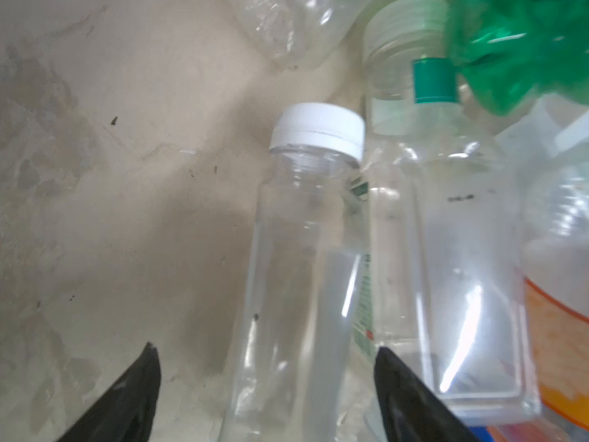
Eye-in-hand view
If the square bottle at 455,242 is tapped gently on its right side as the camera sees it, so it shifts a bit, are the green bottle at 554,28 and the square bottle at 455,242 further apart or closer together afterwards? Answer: further apart
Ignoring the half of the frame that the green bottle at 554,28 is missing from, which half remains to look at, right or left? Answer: right
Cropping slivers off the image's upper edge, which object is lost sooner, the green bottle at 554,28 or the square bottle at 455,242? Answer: the green bottle
